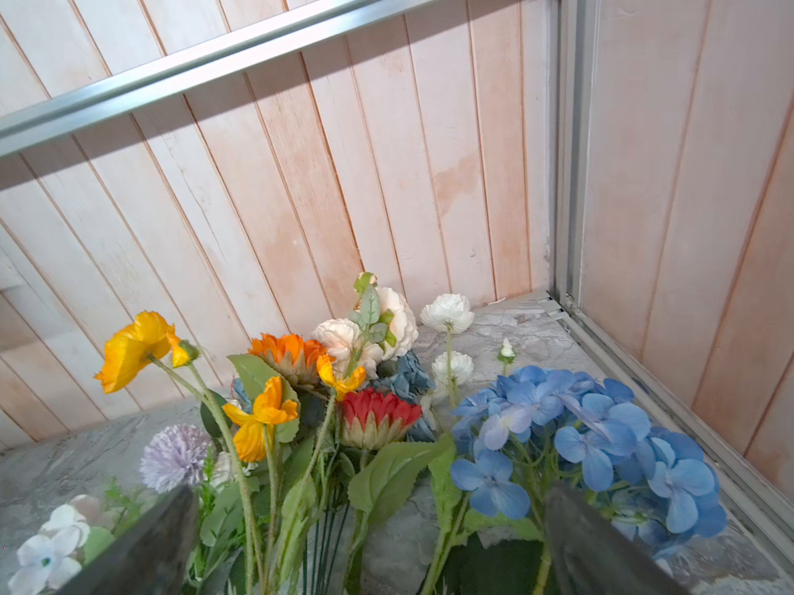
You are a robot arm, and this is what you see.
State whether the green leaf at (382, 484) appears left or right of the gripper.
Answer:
Right.
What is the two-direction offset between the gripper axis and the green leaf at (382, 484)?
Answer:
1.6 cm right, 16.4 cm down.
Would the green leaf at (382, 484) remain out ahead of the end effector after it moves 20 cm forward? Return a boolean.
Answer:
False
